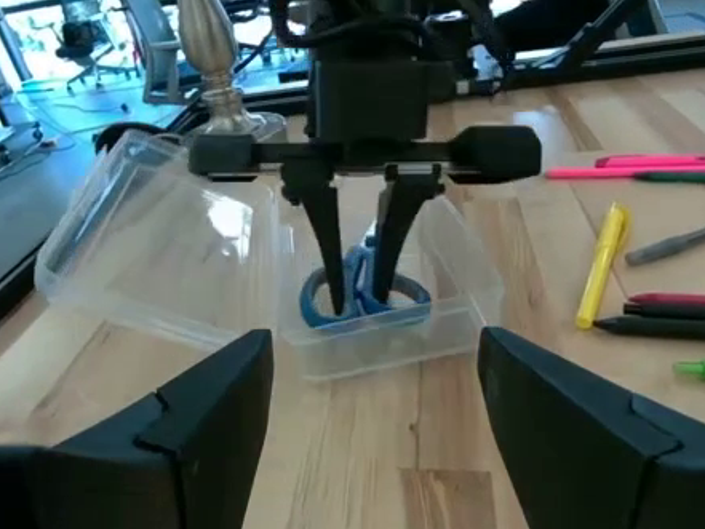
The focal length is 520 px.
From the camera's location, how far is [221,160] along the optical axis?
0.848ft

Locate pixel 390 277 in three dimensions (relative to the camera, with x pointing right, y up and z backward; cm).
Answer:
(2.1, -0.7, -28.4)

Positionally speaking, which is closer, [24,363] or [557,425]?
[557,425]

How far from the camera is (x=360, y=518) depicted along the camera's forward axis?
22.2cm

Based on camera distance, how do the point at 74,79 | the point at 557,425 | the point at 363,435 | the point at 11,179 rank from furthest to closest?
the point at 74,79 > the point at 11,179 > the point at 363,435 > the point at 557,425

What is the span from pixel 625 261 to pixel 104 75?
4.105m

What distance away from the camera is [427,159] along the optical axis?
27.4cm

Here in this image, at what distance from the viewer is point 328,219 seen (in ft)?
0.898

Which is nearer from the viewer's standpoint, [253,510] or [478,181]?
[253,510]

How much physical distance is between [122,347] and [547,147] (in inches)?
16.44

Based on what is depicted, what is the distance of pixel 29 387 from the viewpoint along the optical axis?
32.5 cm

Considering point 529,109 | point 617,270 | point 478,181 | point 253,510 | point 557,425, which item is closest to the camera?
point 557,425

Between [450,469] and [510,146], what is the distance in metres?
0.158

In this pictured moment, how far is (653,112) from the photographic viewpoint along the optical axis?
0.543 m

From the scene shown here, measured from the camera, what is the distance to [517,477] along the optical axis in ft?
0.298

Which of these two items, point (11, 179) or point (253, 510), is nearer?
point (253, 510)

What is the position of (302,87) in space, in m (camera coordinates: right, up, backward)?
(-0.074, 0.261, -0.758)

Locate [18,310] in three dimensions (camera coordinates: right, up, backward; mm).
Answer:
(-271, -38, -406)

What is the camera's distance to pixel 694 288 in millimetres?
311

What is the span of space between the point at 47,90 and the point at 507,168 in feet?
14.195

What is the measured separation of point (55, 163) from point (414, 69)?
3645 millimetres

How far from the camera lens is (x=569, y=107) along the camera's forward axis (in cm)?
58.8
